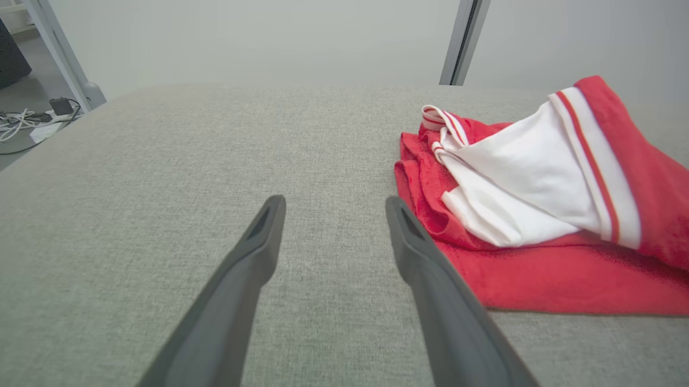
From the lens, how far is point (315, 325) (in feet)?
0.43

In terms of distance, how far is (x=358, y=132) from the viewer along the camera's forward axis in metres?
0.27

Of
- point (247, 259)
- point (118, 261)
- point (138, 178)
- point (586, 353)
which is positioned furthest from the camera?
point (138, 178)

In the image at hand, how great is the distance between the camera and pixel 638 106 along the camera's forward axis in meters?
0.35

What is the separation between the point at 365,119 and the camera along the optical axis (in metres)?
0.29

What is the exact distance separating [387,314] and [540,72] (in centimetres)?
79.7

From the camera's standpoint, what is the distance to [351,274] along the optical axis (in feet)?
0.50

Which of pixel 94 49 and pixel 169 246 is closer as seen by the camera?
pixel 169 246

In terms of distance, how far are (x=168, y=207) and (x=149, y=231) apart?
0.071 ft

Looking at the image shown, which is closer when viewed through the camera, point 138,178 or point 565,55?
point 138,178

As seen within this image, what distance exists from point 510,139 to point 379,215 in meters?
0.10

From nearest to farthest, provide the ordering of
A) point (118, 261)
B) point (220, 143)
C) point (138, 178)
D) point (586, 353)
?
1. point (586, 353)
2. point (118, 261)
3. point (138, 178)
4. point (220, 143)

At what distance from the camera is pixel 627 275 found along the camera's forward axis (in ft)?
0.46

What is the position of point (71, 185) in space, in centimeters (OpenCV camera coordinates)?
(-22.4, 0.1, 20.9)

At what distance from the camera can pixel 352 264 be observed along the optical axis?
0.515 feet

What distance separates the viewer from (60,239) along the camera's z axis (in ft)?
0.55

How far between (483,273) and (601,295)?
0.07 m

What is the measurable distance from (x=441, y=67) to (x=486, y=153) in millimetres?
598

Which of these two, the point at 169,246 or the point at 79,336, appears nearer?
the point at 79,336

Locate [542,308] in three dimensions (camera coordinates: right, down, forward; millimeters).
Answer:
(106, 66, 136)

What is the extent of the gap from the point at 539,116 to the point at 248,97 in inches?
12.25

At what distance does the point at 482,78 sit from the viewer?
27.05 inches

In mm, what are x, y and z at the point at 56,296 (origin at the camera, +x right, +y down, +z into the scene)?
(-163, 64, 140)
